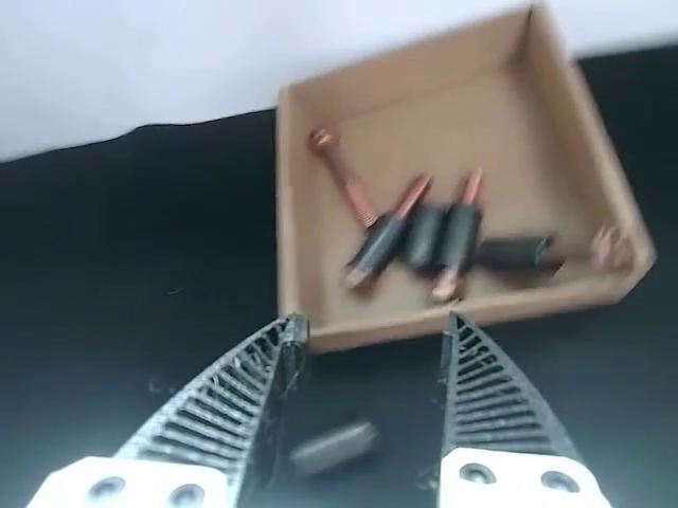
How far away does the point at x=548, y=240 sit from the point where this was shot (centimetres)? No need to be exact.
approximately 24 centimetres
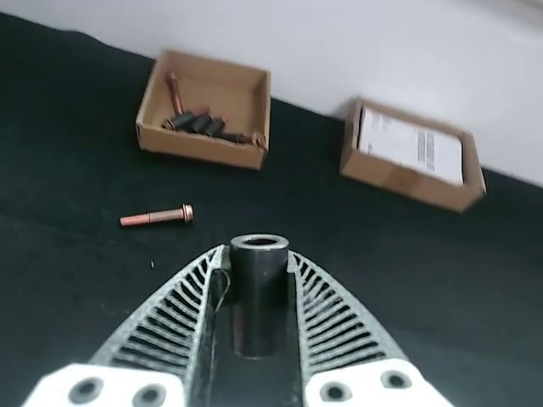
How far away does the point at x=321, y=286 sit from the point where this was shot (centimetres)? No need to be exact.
approximately 11 centimetres
